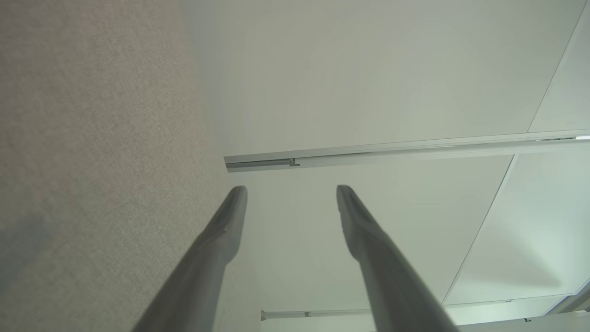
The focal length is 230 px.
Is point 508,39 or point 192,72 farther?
point 508,39

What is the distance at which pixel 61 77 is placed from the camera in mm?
125

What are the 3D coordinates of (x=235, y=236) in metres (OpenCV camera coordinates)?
(-0.023, 0.024, 0.088)

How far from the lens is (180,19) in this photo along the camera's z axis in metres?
0.293

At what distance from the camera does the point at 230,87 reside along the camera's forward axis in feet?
2.053

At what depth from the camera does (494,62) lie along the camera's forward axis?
58.1cm

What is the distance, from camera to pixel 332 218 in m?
0.905

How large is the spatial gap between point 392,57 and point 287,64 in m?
0.278

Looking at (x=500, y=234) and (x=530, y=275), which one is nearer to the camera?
(x=500, y=234)

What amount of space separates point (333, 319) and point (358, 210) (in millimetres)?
1482

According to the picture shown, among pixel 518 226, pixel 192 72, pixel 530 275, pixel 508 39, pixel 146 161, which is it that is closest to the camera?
pixel 146 161

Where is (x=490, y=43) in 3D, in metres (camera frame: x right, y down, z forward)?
(0.507, -0.342, 0.555)

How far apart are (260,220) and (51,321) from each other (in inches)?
31.60

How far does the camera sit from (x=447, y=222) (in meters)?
0.902

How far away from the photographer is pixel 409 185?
811 mm

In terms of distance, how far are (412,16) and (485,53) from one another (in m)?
0.226

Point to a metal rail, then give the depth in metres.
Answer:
(392,149), 0.742 metres

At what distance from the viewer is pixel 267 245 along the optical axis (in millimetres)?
986
